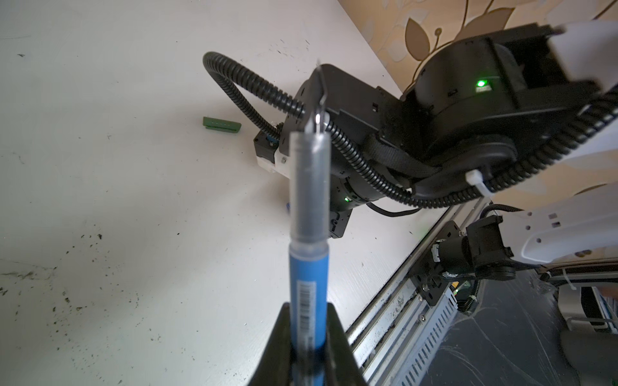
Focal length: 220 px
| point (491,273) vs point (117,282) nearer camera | Point (117,282) |
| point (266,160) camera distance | 26.4 cm |
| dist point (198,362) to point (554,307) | 81.8 cm |
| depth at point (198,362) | 24.4 cm |
